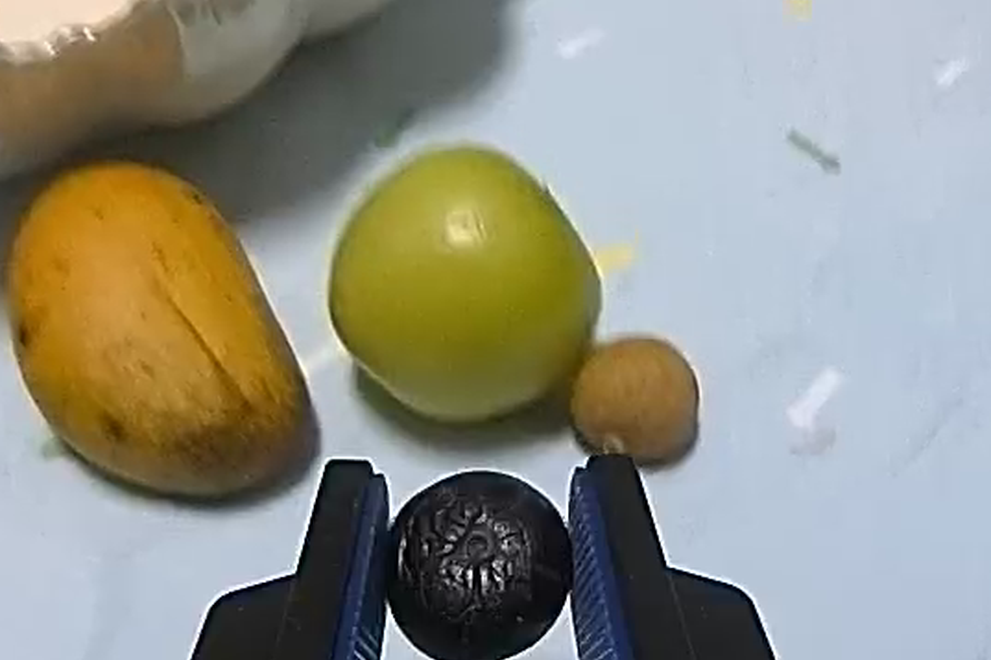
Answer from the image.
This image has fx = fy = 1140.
* **estimated width of the green apple:** 4.7 cm
* **the dark round fruit camera depth:** 11.5 cm
* **measured distance the dark round fruit @ (482,550) to the green apple @ (462,292):** 7.4 cm
